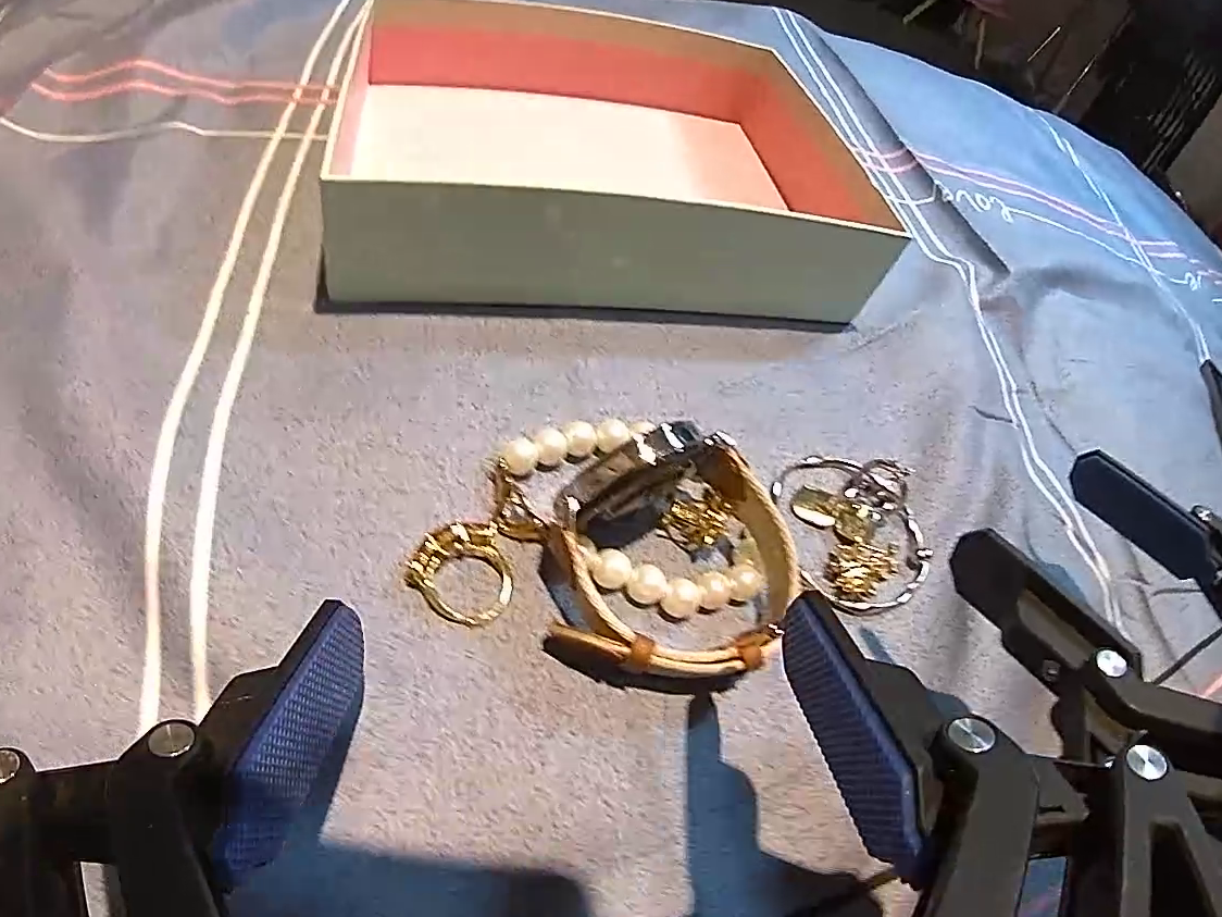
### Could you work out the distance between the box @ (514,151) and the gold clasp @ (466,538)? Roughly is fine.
Roughly 178mm.

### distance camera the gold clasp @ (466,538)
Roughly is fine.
It's 157mm away.

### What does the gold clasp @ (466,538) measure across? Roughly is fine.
It measures about 23mm.

